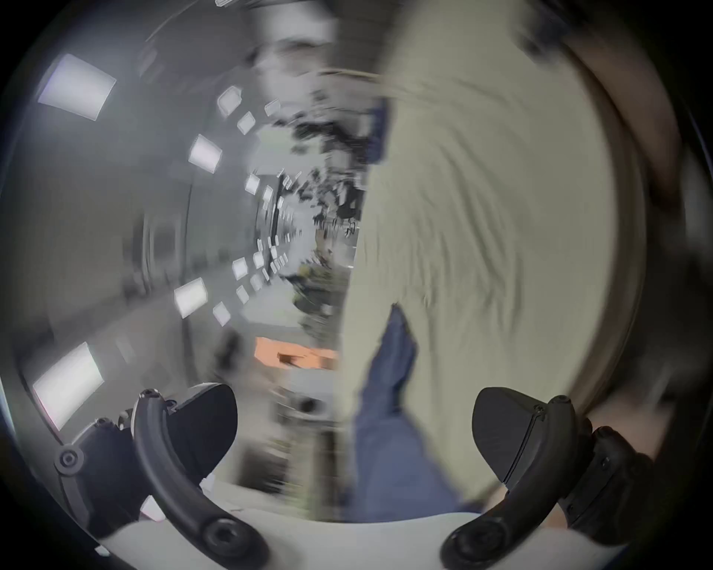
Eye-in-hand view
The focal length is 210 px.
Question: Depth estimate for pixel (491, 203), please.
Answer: 8.6 in.

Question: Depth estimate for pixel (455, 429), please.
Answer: 9.1 in.

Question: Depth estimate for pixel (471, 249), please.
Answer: 10.2 in.

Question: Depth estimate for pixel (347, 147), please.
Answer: 96.6 in.

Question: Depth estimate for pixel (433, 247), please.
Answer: 14.5 in.

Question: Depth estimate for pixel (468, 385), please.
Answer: 9.3 in.

